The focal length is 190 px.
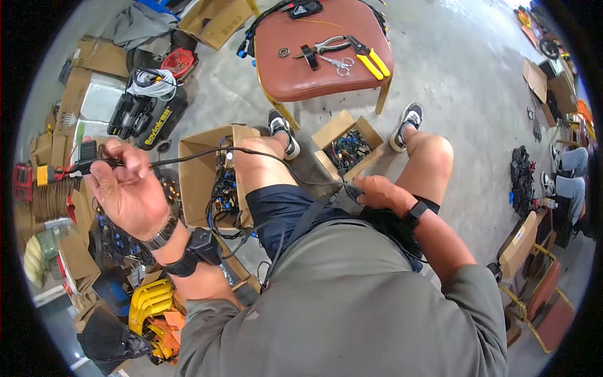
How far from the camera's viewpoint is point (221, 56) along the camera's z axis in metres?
0.936

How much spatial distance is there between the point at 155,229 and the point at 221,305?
0.534 feet

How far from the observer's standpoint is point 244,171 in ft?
1.511

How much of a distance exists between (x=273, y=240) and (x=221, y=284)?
20.7cm

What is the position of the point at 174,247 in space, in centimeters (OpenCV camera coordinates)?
(-18.2, 7.7, 21.3)

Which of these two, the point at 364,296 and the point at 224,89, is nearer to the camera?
the point at 364,296

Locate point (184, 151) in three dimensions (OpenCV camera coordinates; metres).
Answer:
(-0.576, -0.190, 0.771)

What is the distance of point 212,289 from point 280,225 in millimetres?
240

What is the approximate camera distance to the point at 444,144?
1.269 feet

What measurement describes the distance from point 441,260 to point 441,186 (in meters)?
0.200

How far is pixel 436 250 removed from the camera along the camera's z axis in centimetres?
29.0

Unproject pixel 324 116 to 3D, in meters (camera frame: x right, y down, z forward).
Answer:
(0.085, -0.363, 0.882)

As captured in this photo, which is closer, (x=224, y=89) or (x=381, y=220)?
(x=381, y=220)

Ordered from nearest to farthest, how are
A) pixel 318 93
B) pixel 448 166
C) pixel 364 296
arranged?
pixel 364 296
pixel 448 166
pixel 318 93

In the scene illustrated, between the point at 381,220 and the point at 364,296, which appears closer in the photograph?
the point at 364,296

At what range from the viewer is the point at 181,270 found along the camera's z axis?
0.721 ft

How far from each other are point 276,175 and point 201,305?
1.143 feet

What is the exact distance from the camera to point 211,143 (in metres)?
0.798

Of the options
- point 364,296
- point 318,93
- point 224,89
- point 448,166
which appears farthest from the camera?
point 224,89

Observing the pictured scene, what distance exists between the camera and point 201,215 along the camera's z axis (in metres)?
0.872

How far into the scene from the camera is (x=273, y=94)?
482mm

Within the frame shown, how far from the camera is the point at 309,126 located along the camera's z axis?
0.895m

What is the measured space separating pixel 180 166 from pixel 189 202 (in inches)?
7.00
